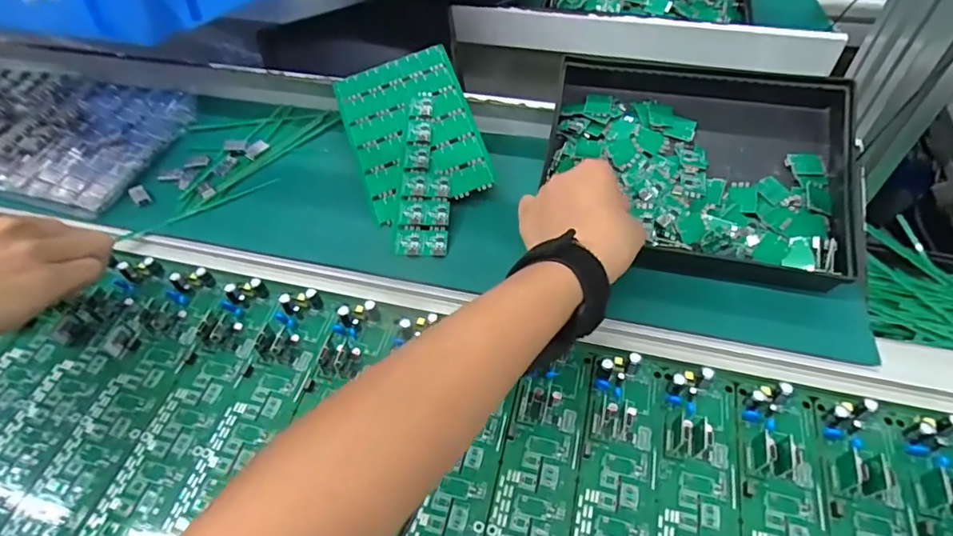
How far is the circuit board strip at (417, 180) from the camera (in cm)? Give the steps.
Edges: (425, 92), (418, 256)
True span ≈ 14.4 cm
Span in the image = √((425 − 418)² + (256 − 92)²) = 164 px
Focal length ≈ 530 px
Distance = focal length × true span / span in the image = 530 × 14.4 / 164 = 46.5 cm
